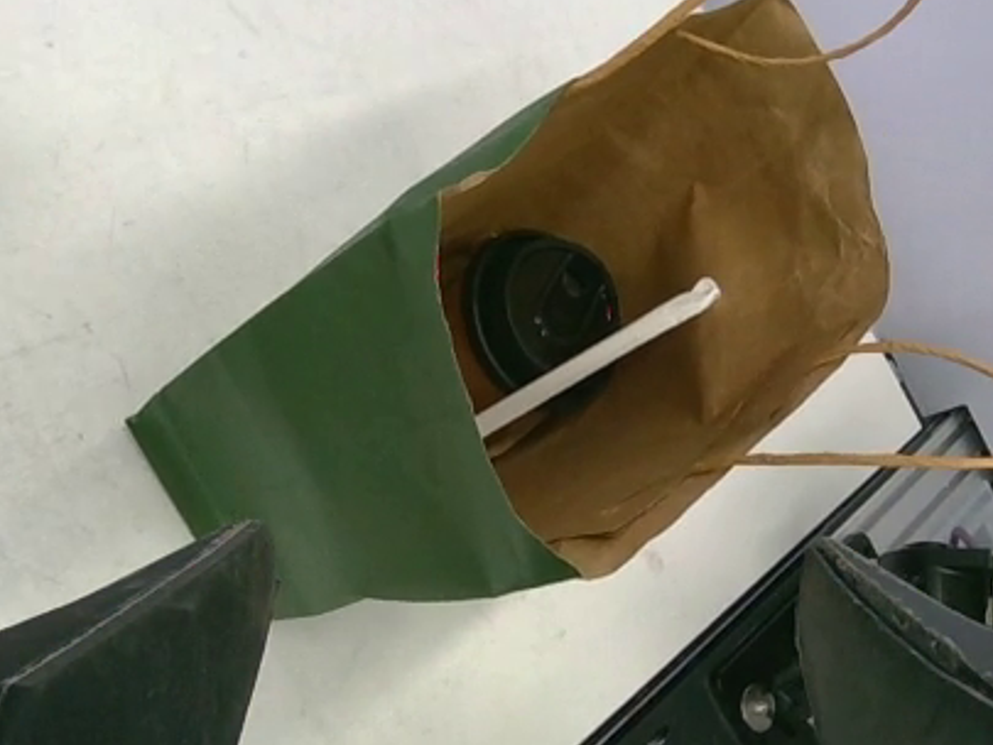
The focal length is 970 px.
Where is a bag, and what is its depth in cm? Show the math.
Location: (702, 155)
Edges: (138, 441), (870, 204)
Size in pixels = √((870 - 138)² + (441 - 204)²) = 769 px
Physical size ≈ 33.1 cm
Distance = focal length × physical size / size in pixels = 970 × 33.1 / 769 = 41.8 cm
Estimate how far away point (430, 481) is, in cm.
27.8
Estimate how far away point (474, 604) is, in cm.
53.0
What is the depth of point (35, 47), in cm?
46.9
